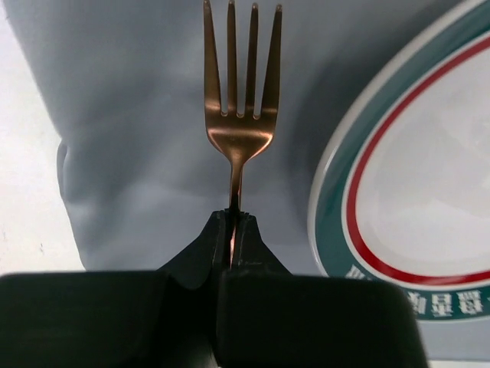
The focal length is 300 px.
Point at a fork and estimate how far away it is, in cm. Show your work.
Position in the image: (240, 136)
Opposite edges: (205, 114), (276, 114)
Size in pixels = 276 - 205 = 71 px
Real size ≈ 2.8 cm
Depth = focal length * real size / size in pixels = 300 * 2.8 / 71 = 11.8 cm
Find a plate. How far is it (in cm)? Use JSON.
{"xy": [399, 212], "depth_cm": 16.5}
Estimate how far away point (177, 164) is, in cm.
14.9
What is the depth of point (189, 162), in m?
0.15
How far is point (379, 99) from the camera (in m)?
0.12
